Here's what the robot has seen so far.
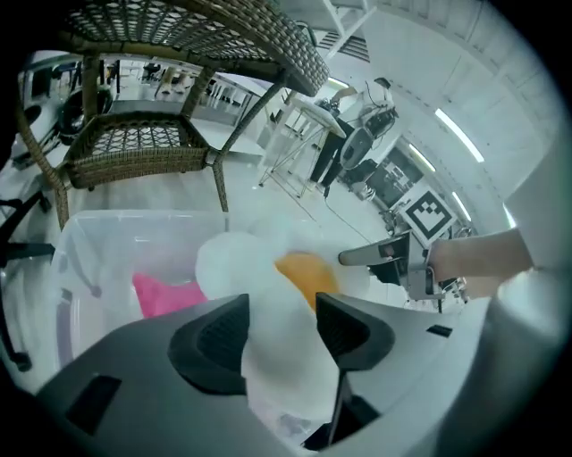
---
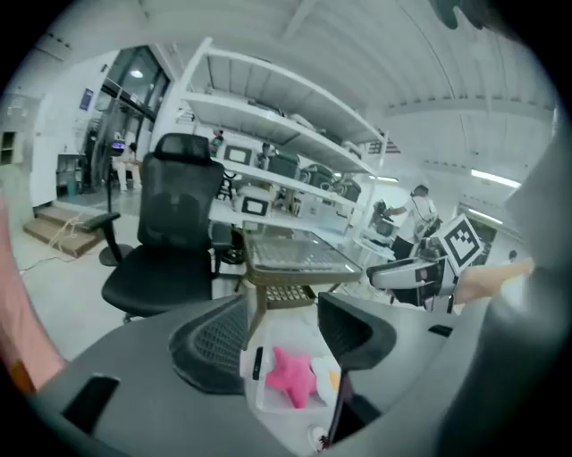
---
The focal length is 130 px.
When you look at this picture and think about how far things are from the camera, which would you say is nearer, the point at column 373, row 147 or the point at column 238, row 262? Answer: The point at column 238, row 262 is closer to the camera.
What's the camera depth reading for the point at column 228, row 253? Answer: 118.1 cm or so.
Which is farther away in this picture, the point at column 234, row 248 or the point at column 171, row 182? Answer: That's the point at column 234, row 248.
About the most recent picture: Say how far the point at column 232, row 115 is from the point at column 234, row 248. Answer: Estimated: 114.6 cm.
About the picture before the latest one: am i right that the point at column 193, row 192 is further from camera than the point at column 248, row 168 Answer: no
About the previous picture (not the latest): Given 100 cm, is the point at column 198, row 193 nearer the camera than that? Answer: yes
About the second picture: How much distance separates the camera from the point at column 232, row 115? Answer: It's 83.1 cm away.
